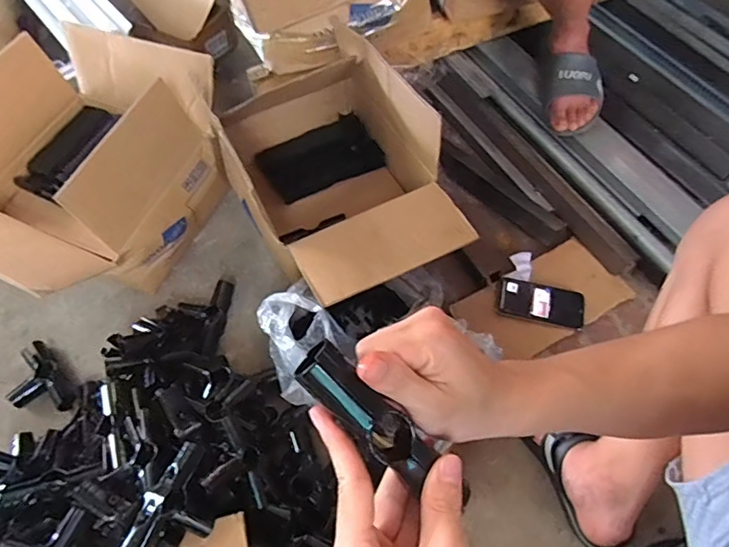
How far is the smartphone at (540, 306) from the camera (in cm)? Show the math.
Edges: (497, 294), (584, 311)
Physical size across the line of sight ≈ 14.9 cm
Size in the image = √((584 - 497)² + (311 - 294)²) = 89 px
Focal length ≈ 510 px
Distance = focal length · physical size / size in the image = 510 · 14.9 / 89 = 85.4 cm
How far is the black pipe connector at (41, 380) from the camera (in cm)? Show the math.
Edges: (6, 396), (77, 396)
Physical size across the line of sight ≈ 11.5 cm
Size in the image = 77 - 6 = 71 px
Distance = focal length · physical size / size in the image = 510 · 11.5 / 71 = 82.6 cm
